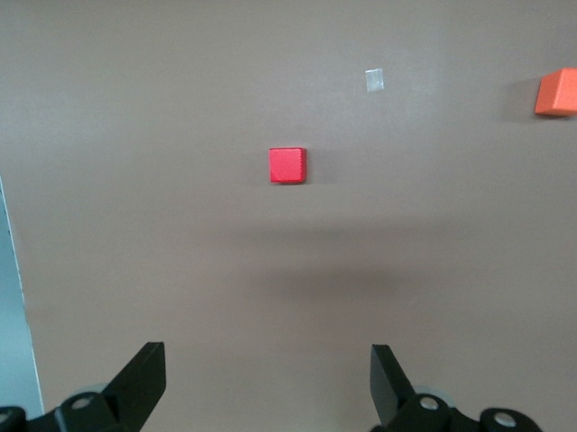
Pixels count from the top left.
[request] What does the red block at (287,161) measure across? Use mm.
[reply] About 52mm
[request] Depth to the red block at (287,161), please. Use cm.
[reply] About 50.5cm
